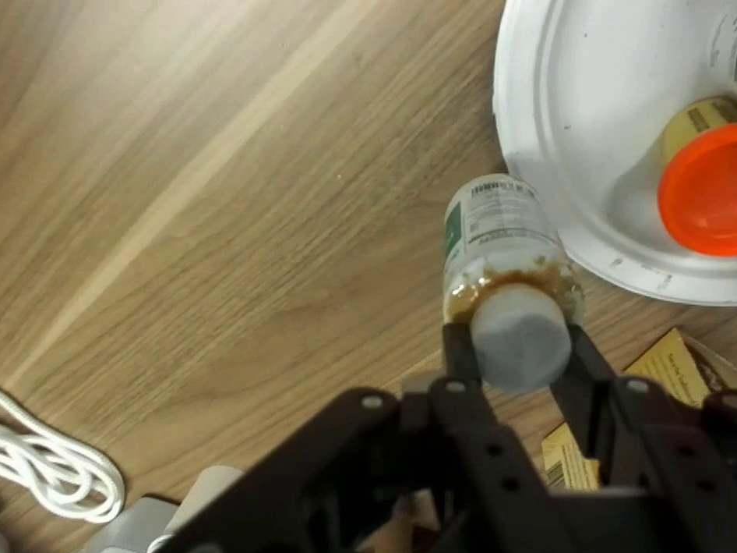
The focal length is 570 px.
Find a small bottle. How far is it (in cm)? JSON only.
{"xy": [510, 278], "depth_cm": 16.6}
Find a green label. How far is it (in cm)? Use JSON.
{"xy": [455, 221], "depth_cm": 21.2}
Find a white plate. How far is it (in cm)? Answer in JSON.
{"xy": [600, 76], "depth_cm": 24.2}
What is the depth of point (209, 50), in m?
0.25
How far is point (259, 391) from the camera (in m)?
0.36
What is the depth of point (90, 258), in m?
0.32
